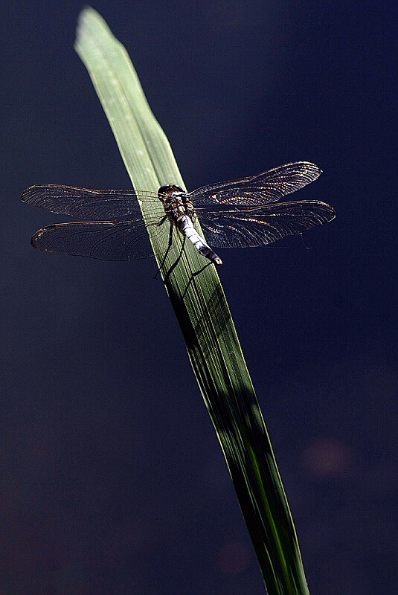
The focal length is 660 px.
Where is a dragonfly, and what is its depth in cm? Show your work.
Pixel: (180, 213)
Edge pixels: (35, 233), (329, 206)
Apparent size = √((329 − 35)² + (233 − 206)²) = 295 px
Actual size ≈ 7.1 cm
Depth = focal length × actual size / apparent size = 660 × 7.1 / 295 = 15.9 cm
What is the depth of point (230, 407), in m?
0.130
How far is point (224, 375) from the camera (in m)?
0.133
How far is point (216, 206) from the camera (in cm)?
16.2
